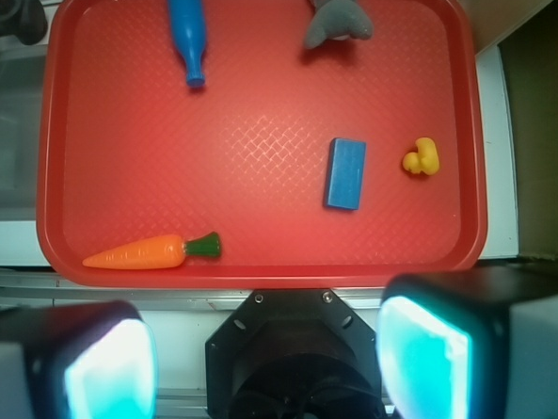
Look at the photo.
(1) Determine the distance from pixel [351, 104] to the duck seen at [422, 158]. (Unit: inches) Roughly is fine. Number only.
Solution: 3
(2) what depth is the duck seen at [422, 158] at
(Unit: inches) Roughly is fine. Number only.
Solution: 12
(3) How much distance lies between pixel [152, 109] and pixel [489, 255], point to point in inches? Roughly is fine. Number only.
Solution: 14
